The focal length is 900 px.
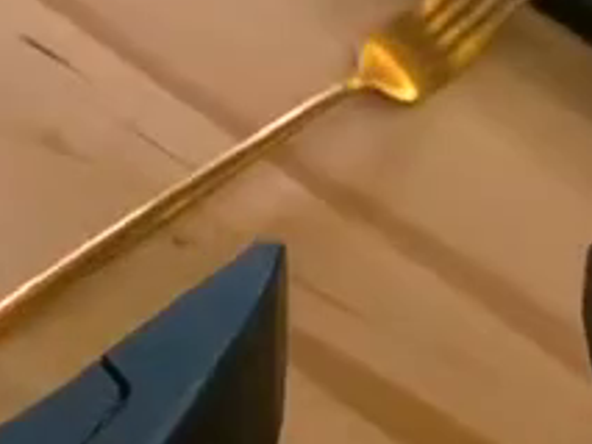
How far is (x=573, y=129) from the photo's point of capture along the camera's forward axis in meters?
0.28

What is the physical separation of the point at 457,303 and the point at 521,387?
2.9cm

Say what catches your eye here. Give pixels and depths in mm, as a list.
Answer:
- gold fork (195, 187): 263 mm

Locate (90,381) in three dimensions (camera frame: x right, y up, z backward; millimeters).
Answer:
(-16, -12, -73)

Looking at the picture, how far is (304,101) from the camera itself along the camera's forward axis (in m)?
0.27

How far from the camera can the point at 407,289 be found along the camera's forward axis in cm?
25.8

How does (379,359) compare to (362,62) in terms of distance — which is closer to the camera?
(379,359)

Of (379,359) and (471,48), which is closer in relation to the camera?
(379,359)

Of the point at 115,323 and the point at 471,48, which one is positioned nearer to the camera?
the point at 115,323

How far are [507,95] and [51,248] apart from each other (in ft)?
0.47

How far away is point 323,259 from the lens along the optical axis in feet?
0.85

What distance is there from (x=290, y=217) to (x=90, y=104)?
6.9 cm

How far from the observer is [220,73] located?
0.28 meters

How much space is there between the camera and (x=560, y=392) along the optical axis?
0.25 meters

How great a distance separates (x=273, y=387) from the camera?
96mm

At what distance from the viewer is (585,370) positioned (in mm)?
254

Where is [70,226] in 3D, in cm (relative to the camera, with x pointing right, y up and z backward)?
(-6.2, -0.1, -25.8)
